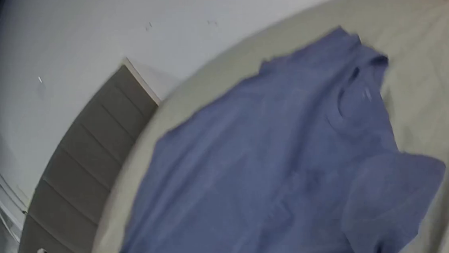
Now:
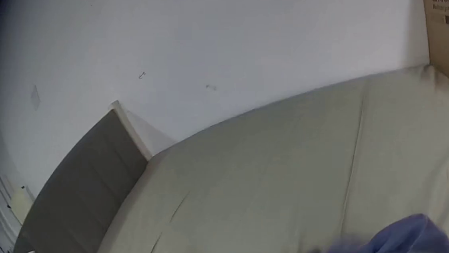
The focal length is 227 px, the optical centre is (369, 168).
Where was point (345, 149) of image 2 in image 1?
[322, 28]
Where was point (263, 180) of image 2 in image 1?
[258, 60]
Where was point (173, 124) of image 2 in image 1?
[180, 63]
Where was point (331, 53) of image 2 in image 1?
out of view
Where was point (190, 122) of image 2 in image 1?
[195, 58]
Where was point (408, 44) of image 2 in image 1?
out of view
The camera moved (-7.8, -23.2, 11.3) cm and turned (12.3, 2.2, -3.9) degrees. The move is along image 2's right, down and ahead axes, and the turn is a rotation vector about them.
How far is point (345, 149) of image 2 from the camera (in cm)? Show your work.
Same point in image 1: (322, 28)
Lens distortion: too large to triangulate
Depth by eye ≈ 50.7 cm
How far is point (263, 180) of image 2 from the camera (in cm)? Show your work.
Same point in image 1: (258, 60)
Lens distortion: too large to triangulate
Depth by eye ≈ 48.0 cm
